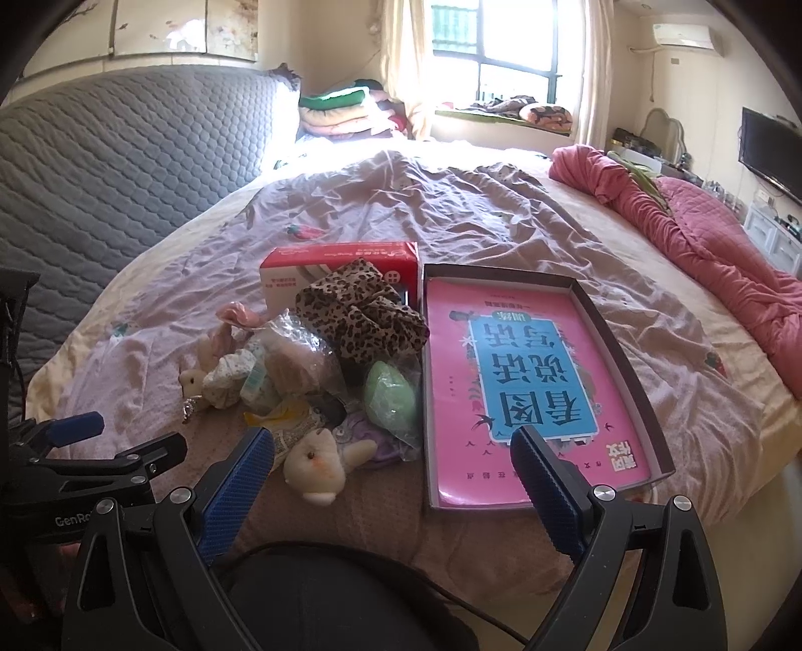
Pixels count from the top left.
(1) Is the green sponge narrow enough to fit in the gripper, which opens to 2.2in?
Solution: Yes.
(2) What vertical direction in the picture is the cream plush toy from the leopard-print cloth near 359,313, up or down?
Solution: Down.
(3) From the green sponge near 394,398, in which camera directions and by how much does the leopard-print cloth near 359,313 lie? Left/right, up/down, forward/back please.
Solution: Left 1.1in, then up 2.5in, then forward 0.6in.
